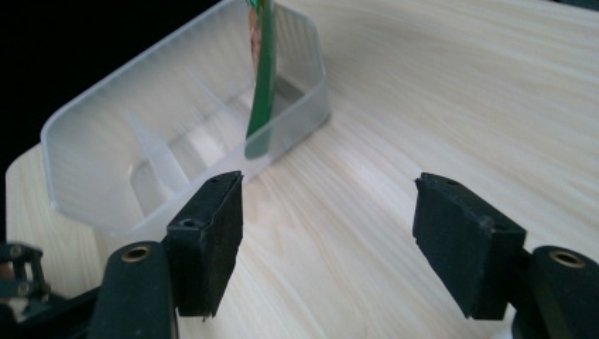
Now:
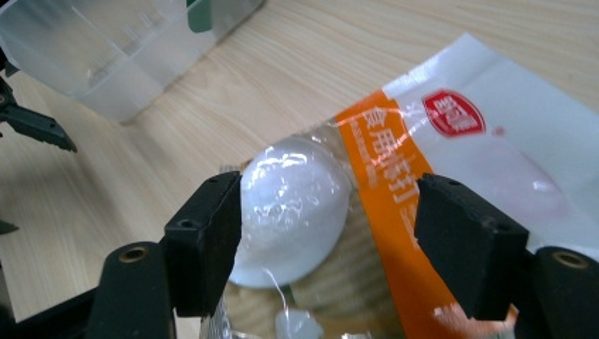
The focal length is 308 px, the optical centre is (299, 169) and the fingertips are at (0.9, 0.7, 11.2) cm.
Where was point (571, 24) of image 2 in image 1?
out of view
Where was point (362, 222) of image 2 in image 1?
out of view
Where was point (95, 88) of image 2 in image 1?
[142, 223]
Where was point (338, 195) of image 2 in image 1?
out of view
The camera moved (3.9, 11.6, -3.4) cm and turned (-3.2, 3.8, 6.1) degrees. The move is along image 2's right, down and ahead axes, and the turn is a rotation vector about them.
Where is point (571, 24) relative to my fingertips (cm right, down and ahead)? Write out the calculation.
Same point in image 1: out of view, so can't triangulate
Depth by eye: about 21.4 cm
Right of the camera: about 19.1 cm
Down from the camera: about -10.1 cm
Offset = (right, down, depth) - fingertips = (19.1, -10.1, 21.4) - (0.9, 0.7, 11.2) = (18.2, -10.8, 10.2) cm
Between the fingers? no
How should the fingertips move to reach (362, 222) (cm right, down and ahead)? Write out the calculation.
Same point in image 1: out of view, so can't triangulate
Depth by eye: about 14.8 cm
Right of the camera = (x - centre x) * depth / focal length = (362 - 299) * 14.8 / 308 = 3.0 cm
Down from the camera = (y - centre y) * depth / focal length = (222 - 169) * 14.8 / 308 = 2.5 cm
Offset = (right, down, depth) - fingertips = (3.0, 2.5, 14.8) - (0.9, 0.7, 11.2) = (2.1, 1.8, 3.6) cm
Between the fingers? no
